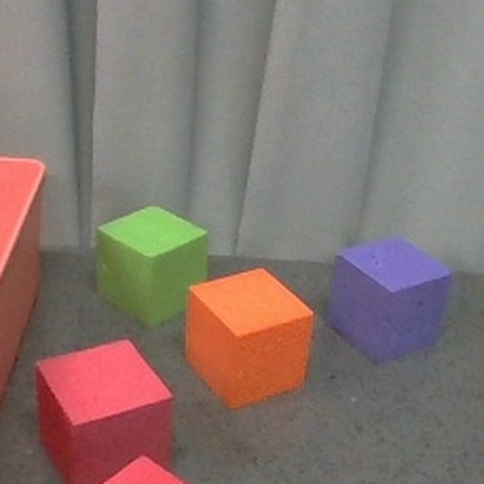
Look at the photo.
- the resting block @ (252, 328) depth value: 20.7 inches
- the purple cube span across: 3.3 inches
- the purple cube observed depth: 22.6 inches
